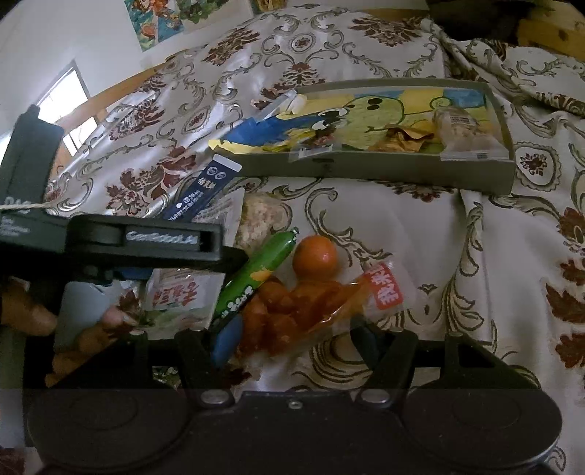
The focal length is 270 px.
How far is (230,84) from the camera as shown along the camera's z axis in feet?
1.589

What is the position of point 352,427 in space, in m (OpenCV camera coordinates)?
(0.011, 0.035, 0.046)

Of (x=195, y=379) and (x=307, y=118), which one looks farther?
(x=307, y=118)

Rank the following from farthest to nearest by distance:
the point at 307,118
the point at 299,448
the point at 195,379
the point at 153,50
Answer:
the point at 153,50 > the point at 307,118 > the point at 195,379 > the point at 299,448

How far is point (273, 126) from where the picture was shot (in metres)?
0.415

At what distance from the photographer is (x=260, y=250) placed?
19.8cm

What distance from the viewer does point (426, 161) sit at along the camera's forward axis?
0.204m

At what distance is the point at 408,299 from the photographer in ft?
0.561

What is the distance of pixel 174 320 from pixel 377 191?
19.8cm

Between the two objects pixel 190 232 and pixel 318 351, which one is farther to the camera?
pixel 318 351

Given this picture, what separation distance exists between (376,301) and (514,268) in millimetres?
110

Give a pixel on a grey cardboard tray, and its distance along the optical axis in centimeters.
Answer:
[365,166], 24.0 centimeters

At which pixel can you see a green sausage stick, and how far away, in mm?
(252, 274), 188 mm

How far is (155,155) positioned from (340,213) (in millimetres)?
375

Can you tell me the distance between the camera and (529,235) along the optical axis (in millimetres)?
153

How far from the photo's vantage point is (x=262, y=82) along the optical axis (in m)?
0.489

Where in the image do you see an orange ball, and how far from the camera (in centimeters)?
[315, 257], 19.2 centimeters

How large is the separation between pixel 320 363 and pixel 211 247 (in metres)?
0.096

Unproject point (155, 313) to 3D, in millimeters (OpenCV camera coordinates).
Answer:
(-111, 49, 193)

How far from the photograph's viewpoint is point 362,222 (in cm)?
21.9
